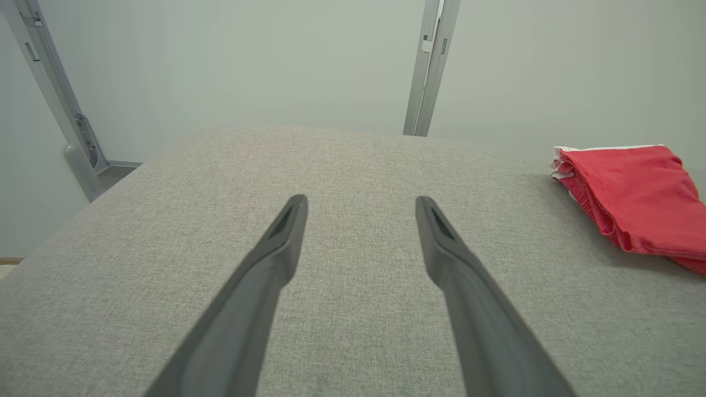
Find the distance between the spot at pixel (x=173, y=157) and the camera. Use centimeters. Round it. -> 37 centimeters.
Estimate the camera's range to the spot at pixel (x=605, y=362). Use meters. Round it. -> Approximately 0.17 meters.
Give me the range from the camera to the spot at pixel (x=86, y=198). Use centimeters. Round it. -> About 65 centimeters from the camera.
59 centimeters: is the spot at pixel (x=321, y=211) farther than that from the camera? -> no
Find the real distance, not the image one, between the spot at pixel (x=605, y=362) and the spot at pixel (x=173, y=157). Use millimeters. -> Straight line: 497 millimeters.
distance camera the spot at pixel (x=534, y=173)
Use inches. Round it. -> Around 15 inches.
